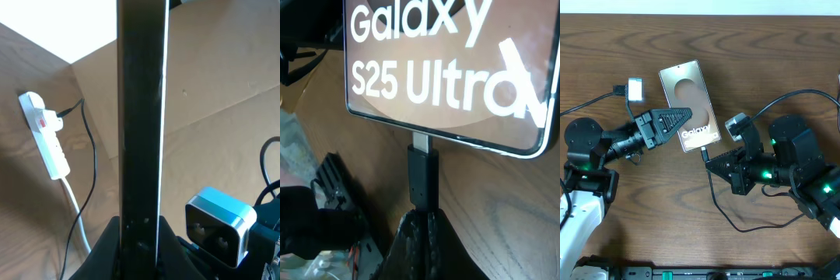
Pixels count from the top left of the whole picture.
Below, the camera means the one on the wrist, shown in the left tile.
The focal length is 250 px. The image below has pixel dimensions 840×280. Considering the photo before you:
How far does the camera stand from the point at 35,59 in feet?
2.413

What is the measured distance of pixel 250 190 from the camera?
901 mm

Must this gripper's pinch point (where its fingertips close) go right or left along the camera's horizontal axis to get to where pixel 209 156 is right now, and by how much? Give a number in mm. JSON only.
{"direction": "right", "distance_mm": 257}

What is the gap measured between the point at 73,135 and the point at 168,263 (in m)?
0.752

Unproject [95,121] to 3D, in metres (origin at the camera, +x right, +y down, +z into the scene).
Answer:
(-0.181, -0.074, 1.019)

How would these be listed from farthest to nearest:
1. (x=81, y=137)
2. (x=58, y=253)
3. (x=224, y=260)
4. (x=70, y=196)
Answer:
(x=81, y=137) → (x=70, y=196) → (x=58, y=253) → (x=224, y=260)

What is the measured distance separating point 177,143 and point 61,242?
22.59 inches

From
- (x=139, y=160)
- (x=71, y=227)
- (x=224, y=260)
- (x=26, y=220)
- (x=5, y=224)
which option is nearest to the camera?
(x=139, y=160)

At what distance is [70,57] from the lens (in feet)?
3.179

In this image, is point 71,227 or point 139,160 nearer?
point 139,160

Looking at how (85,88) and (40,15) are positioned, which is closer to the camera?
(40,15)

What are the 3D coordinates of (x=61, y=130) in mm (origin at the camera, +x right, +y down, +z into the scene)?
(-223, -28, 719)

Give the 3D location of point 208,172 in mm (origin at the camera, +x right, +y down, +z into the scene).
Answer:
(251, 119, 935)

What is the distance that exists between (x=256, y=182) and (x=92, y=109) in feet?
2.218

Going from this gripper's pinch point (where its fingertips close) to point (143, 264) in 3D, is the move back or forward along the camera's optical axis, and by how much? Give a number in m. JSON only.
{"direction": "back", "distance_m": 0.027}

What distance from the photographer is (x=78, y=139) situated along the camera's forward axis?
0.810m

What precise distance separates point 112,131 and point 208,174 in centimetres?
40.6

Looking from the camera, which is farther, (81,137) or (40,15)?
(81,137)

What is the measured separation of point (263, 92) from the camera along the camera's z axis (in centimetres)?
88.5

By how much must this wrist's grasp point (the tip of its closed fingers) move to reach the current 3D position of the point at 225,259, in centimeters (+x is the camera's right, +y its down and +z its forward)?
(6.1, 5.0, 8.1)

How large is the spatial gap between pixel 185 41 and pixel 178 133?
0.344 meters

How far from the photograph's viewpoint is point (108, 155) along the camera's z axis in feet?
3.330

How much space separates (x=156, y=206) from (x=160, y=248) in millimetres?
14

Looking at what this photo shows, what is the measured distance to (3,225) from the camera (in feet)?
1.271

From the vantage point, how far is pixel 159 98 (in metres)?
0.057

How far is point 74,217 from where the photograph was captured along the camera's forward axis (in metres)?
0.593

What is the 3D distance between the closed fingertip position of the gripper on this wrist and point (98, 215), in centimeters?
66.0
